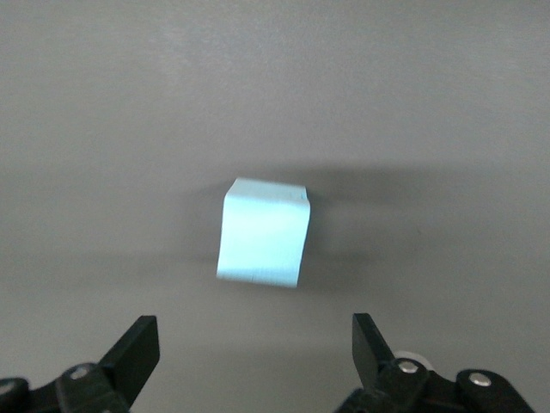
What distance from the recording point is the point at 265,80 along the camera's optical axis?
25.7 centimetres

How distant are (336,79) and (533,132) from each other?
0.543ft

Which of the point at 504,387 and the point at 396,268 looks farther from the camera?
the point at 396,268

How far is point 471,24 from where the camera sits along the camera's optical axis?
0.246 meters

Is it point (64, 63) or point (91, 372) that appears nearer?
point (91, 372)

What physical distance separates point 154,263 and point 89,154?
10.8 cm

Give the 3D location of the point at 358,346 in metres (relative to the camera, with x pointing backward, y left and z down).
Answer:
(-0.139, -0.034, 0.057)

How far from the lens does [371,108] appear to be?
0.861 feet

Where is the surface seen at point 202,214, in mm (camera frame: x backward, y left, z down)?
(-288, 65, 4)

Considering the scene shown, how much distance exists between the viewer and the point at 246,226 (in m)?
0.221

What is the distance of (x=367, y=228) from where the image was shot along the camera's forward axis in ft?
0.951

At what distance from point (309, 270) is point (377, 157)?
0.115 meters

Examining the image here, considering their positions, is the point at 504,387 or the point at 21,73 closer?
the point at 504,387

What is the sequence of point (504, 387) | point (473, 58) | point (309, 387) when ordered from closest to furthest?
point (504, 387) < point (473, 58) < point (309, 387)

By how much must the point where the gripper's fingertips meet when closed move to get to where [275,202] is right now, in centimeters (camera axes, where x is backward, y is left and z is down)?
(-5.3, -0.9, -6.7)

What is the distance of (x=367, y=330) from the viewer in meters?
0.131

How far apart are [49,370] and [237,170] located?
28.3 cm

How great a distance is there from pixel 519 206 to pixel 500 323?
11.5 centimetres

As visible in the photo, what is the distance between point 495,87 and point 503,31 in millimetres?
39

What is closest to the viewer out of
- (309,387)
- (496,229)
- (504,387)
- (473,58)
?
(504,387)

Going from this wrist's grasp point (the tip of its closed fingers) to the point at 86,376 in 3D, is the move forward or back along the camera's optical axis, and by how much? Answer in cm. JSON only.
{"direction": "back", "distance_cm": 6.1}

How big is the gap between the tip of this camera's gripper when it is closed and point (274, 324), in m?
0.160

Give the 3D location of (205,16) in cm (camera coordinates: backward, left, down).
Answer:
(-24.6, 5.3, -14.4)

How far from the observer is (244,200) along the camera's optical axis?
0.216 meters

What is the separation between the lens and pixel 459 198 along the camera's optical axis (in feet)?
0.925

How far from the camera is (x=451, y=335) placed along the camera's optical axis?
1.048ft

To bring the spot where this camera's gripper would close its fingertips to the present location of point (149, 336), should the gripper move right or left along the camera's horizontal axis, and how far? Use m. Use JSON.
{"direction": "left", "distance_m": 0.044}
